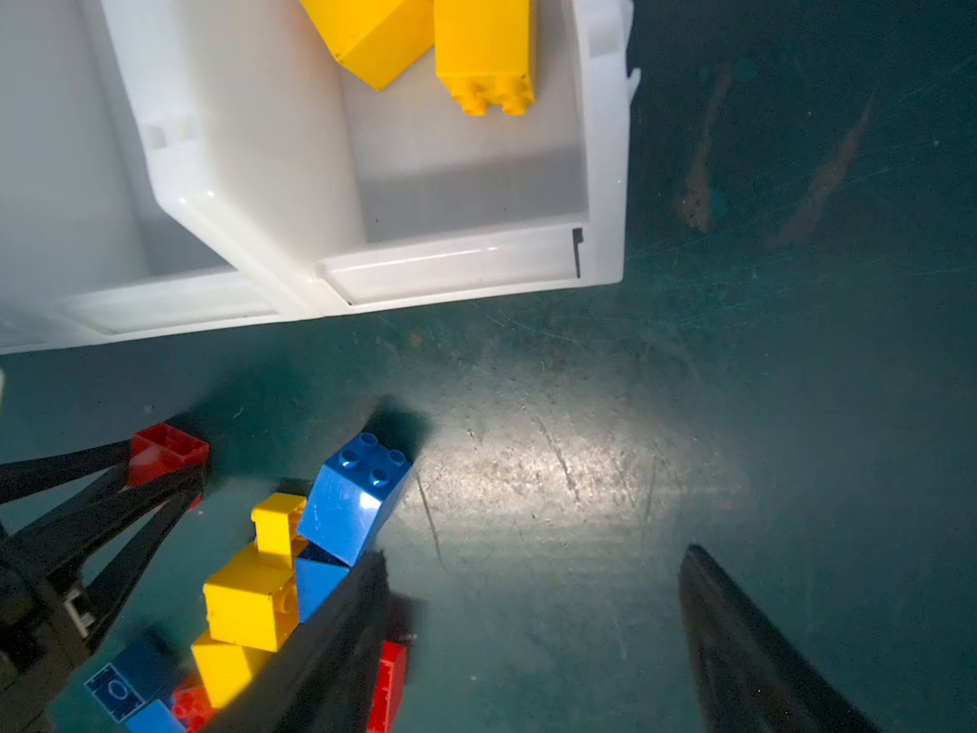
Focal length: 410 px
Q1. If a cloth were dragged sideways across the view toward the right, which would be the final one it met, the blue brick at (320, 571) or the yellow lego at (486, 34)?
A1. The yellow lego.

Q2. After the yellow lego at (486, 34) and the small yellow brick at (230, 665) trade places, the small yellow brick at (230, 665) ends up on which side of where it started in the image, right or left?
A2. Right.

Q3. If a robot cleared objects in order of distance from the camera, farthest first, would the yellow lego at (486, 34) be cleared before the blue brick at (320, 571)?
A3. No.

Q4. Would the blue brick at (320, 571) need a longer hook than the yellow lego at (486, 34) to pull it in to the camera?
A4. Yes.

